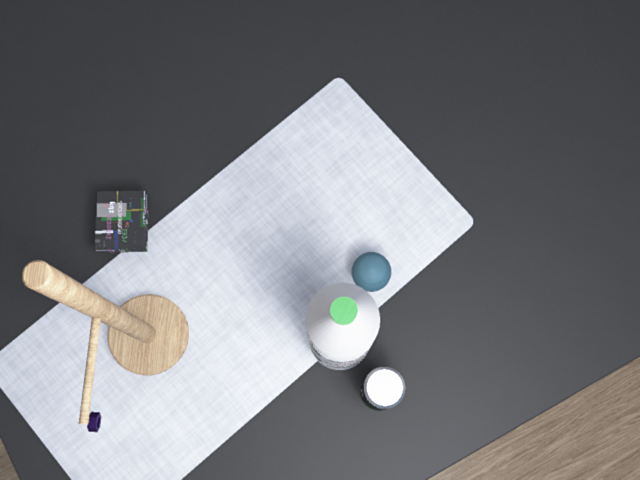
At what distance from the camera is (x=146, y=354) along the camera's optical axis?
4.017ft

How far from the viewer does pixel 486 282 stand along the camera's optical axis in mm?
1259

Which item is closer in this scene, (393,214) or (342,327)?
(342,327)

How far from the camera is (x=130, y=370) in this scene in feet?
4.004

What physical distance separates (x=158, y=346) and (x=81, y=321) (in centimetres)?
12.3

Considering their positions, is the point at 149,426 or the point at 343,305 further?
the point at 149,426

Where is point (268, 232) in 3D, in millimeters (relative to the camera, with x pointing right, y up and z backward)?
(-77, 11, -1276)

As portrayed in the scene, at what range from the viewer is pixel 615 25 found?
4.415ft

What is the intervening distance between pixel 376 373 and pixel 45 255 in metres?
0.530

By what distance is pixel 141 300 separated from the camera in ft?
4.072

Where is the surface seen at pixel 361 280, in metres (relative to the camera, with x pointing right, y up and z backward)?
(0.059, -0.057, -1.212)

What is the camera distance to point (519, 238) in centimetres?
127.3

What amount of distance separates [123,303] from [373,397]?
0.398m

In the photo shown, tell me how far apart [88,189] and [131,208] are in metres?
0.088

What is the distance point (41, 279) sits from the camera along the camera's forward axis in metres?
0.756

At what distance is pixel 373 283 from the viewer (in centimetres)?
120.9
